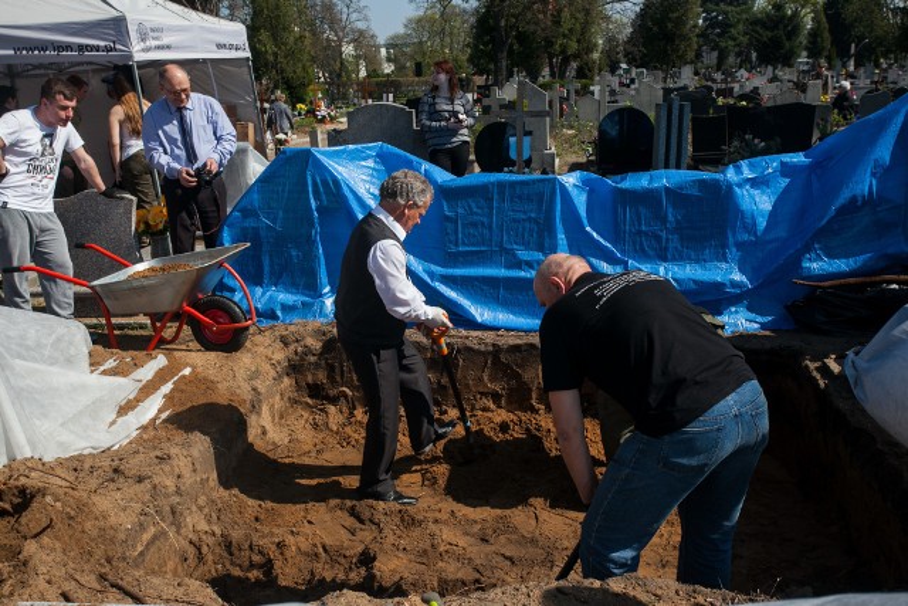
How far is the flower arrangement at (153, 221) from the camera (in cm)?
765.6
